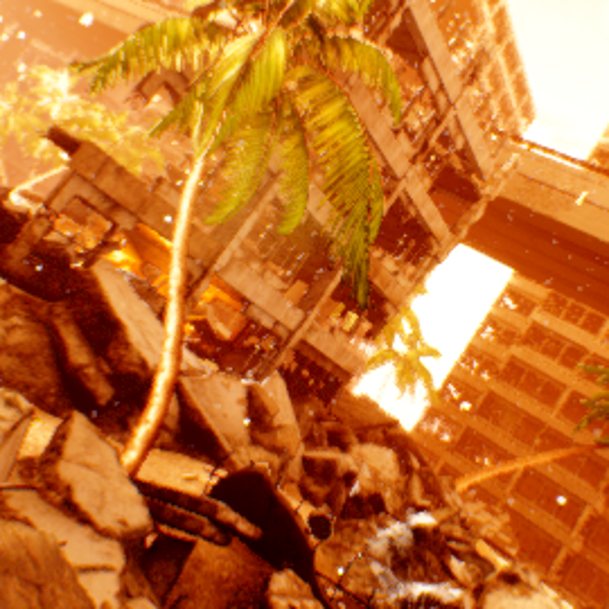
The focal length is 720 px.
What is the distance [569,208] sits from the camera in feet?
115

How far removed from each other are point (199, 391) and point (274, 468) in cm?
253

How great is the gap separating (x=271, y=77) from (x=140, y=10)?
2068 inches

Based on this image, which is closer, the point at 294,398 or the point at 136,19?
the point at 294,398

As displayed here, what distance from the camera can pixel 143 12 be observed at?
55.9 m

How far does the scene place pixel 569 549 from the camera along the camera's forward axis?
4680 cm

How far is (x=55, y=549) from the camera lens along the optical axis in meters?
5.38

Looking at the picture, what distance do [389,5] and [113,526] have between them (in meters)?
16.0

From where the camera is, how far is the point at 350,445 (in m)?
23.2

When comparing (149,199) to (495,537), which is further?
(495,537)

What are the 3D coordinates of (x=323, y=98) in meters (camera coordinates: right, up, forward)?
(0.30, 2.94, 9.99)

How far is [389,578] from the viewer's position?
1467 cm

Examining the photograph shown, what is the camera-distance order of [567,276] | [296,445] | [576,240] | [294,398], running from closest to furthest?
[296,445]
[294,398]
[576,240]
[567,276]

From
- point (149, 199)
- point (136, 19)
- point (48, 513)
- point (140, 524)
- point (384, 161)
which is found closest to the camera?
point (48, 513)

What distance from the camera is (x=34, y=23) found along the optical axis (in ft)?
237

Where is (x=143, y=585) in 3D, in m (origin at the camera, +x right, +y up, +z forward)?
(-1.80, -3.17, 8.74)

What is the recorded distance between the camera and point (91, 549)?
7638 millimetres

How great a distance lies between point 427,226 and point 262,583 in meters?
17.4

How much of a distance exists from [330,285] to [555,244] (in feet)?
67.4

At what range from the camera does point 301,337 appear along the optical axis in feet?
76.2

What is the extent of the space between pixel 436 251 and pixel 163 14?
3723 centimetres

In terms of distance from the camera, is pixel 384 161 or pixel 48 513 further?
pixel 384 161

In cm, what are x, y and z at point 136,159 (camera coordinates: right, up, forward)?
(-1212, 1094, 5390)
